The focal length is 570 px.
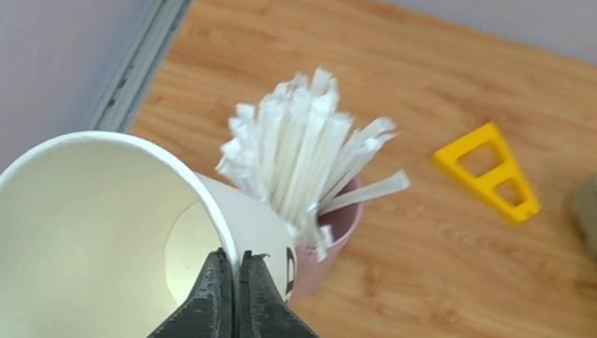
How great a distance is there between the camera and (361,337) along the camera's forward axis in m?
0.602

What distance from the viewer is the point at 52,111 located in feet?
1.980

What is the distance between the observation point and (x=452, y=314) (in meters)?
0.632

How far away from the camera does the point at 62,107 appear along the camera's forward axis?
24.60 inches

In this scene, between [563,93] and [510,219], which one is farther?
[563,93]

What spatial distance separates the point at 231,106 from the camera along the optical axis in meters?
0.718

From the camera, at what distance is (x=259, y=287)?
0.374 feet

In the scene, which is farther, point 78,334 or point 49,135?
point 49,135

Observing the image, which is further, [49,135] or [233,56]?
[233,56]

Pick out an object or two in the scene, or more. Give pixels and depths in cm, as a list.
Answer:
- lidless cream paper cup [69, 244]: 17.5 cm

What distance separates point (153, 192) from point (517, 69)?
736 millimetres

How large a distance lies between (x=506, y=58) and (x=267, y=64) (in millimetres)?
336

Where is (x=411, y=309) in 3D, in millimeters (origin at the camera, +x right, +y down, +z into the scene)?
(121, 153, 628)

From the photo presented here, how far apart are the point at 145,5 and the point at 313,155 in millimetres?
435

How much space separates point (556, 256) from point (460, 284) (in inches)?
5.02

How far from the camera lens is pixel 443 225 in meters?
0.685

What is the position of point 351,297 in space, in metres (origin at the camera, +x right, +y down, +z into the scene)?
(0.056, 0.140, 0.623)

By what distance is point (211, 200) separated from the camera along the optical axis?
0.451ft
